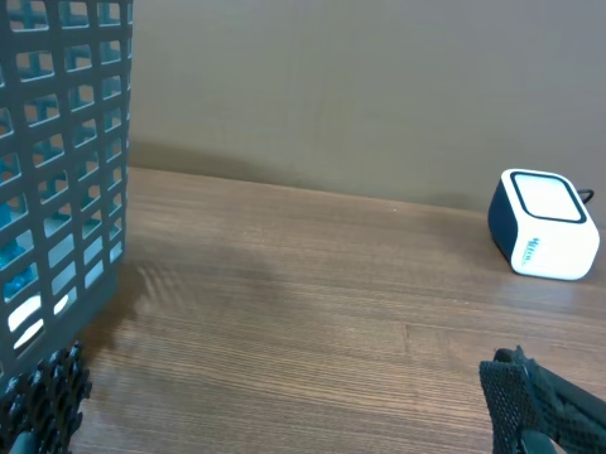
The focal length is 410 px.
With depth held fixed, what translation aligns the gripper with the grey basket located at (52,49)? 4.7 inches to the left; 2.5 inches up
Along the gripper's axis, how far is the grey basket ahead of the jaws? 6.2 inches
